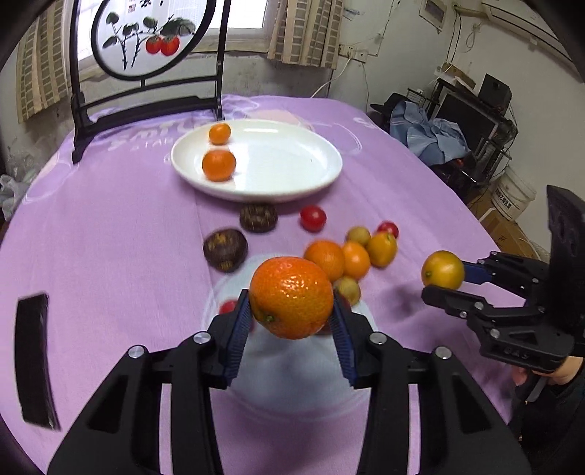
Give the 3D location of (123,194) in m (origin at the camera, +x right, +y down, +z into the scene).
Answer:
(-0.235, -0.065, 0.252)

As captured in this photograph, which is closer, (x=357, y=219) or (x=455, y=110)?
(x=357, y=219)

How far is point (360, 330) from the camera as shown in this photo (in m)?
0.083

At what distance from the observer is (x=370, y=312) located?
0.208 m

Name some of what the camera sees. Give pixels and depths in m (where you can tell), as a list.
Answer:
- orange mandarin [291, 297]: 0.093 m
- white plate [293, 183]

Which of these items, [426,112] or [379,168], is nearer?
[379,168]

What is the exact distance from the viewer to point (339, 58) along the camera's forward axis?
0.907 metres

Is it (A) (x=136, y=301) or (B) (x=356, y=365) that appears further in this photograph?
(A) (x=136, y=301)

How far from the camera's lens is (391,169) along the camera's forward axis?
1.308 feet

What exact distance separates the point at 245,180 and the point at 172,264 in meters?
0.149

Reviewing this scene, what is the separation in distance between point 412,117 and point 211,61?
107.2cm

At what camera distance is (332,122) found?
1.614 feet

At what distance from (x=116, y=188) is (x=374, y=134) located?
0.569 m

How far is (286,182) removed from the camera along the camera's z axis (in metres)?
0.306

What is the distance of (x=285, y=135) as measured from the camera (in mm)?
393

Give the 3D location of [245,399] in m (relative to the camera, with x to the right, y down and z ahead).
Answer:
(-0.033, 0.123, 0.140)

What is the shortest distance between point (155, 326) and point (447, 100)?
1.757 meters

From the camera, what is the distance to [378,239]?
22.8cm
